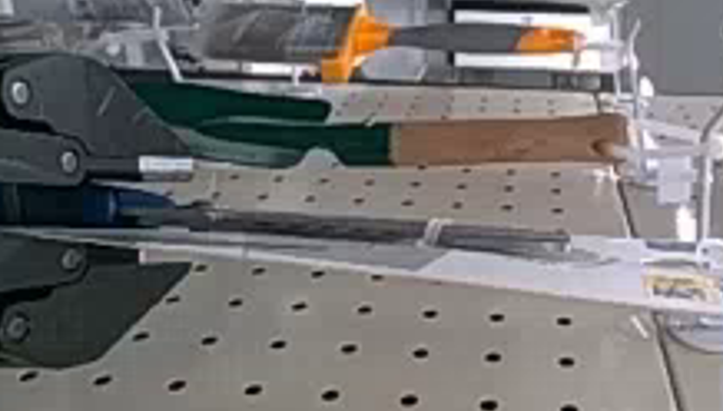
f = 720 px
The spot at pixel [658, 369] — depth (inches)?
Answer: 10
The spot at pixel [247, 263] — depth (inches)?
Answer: 15
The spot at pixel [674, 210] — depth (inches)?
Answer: 16
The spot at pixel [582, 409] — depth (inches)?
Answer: 10
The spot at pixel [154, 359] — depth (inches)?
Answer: 12
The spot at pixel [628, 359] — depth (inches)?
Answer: 11
